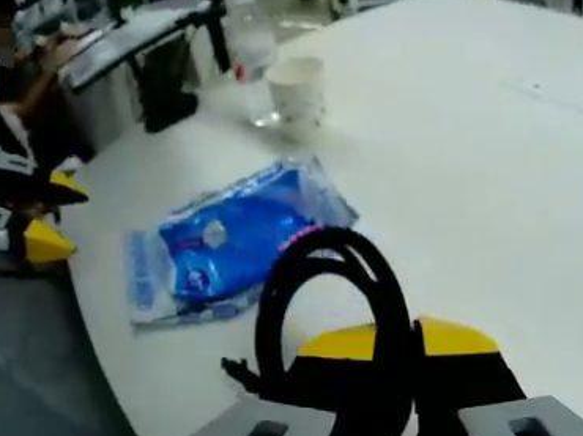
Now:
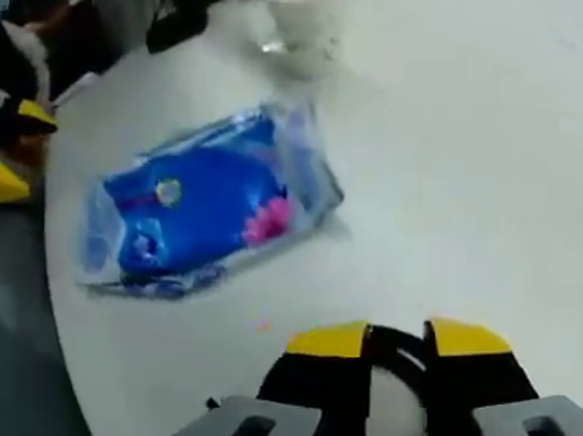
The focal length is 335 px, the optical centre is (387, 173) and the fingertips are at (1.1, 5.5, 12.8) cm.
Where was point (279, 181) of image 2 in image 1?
[306, 216]
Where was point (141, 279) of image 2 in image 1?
[196, 307]
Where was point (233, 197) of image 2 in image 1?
[269, 233]
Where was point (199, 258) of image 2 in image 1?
[248, 282]
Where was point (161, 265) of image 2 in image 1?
[213, 293]
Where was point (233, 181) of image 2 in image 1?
[268, 221]
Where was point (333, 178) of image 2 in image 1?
[349, 208]
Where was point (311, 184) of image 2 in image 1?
[332, 215]
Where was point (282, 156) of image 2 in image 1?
[305, 197]
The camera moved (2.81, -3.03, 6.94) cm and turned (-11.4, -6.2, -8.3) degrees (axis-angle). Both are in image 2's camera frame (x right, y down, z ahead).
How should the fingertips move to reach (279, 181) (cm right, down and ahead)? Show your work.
Same point in image 1: (306, 216)
Lens distortion: small
With the camera's turn undone = (306, 216) rotated by (11.4, 6.2, 8.3) degrees = (343, 140)
Shift in x = 343 − 279 = 64 px
Pixels from centre = 343 − 387 = -44 px
Depth = (focal length × move right − pixels from centre × move ahead) / shift = (335 × 2.81 − (-44) × 6.94) / 64 = (941.35 − (-305.36)) / 64 = 1246.71 / 64 = 19.5 cm
Right of the camera ≈ -6.5 cm
Down from the camera ≈ 0.5 cm
Offset = (right, down, depth) − fingertips = (-6.5, 0.5, 19.5) − (1.1, 5.5, 12.8) = (-7.6, -5.0, 6.7) cm
Between the fingers? no
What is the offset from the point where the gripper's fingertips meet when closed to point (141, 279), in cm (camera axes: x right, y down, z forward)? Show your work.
Same point in image 1: (196, 307)
Lens distortion: too large to triangulate
Estimated depth ≈ 16.2 cm
Right of the camera ≈ -15.7 cm
Down from the camera ≈ 6.8 cm
Offset = (right, down, depth) − fingertips = (-15.7, 6.8, 16.2) − (1.1, 5.5, 12.8) = (-16.8, 1.3, 3.4) cm
Between the fingers? no
